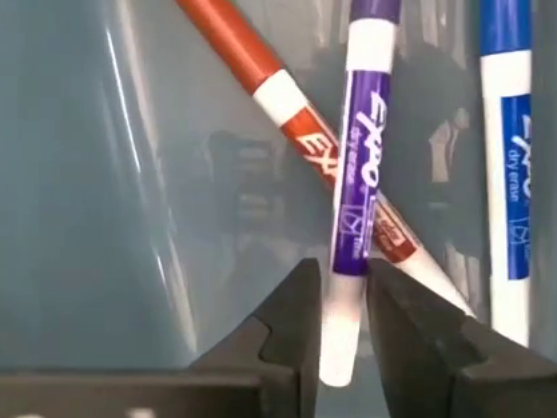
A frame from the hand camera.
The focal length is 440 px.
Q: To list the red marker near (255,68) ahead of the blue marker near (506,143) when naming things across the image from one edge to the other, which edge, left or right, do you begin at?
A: left
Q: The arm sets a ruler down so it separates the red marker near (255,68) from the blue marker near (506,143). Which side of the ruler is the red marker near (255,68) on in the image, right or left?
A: left
